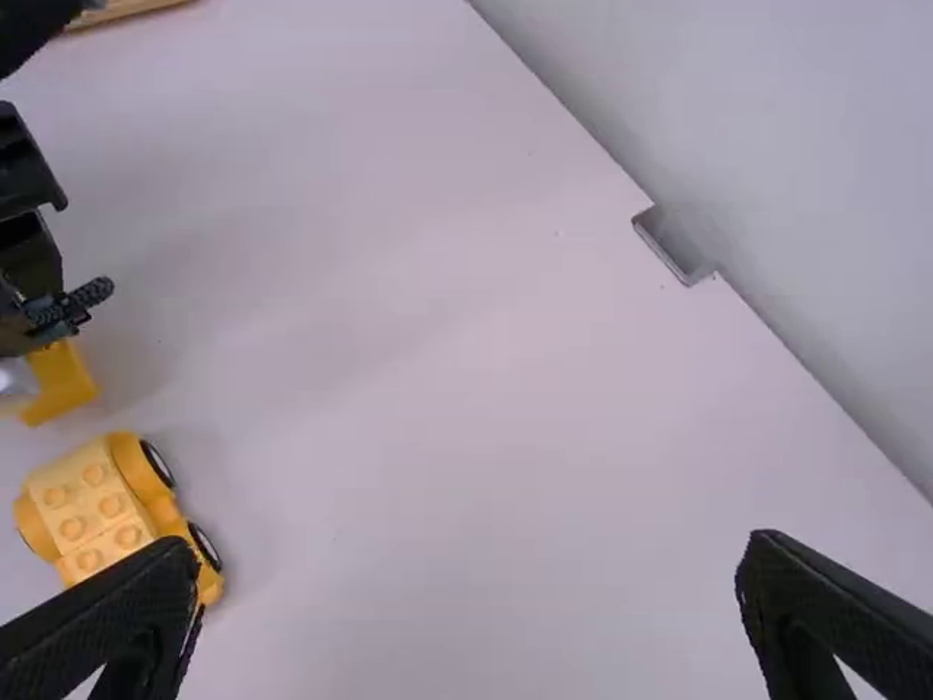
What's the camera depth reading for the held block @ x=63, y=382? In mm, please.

278

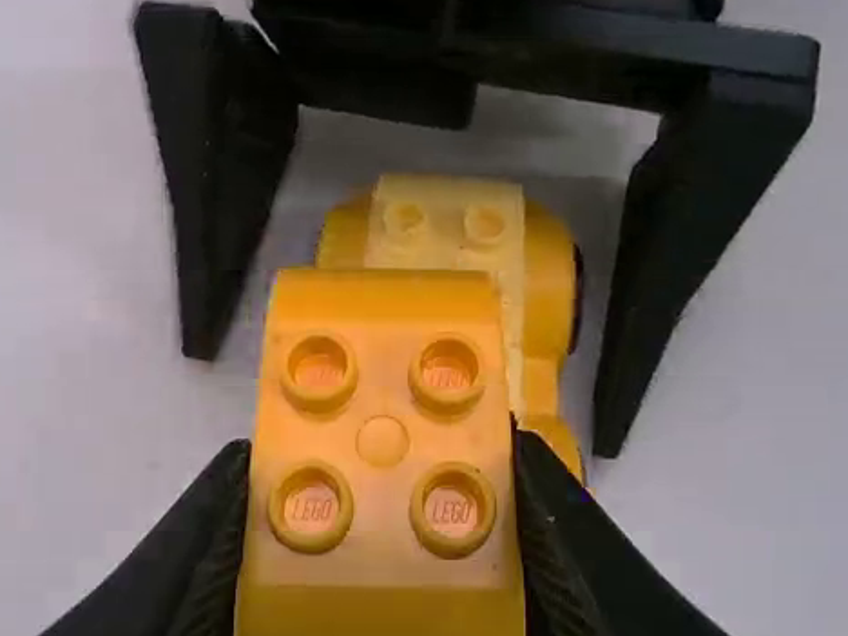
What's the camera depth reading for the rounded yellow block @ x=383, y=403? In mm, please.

87

